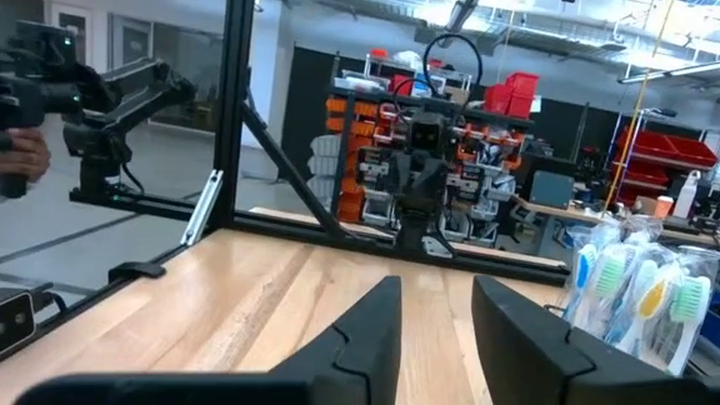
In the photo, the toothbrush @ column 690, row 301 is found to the right of the gripper.
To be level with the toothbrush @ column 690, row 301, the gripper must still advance 4.3 inches.
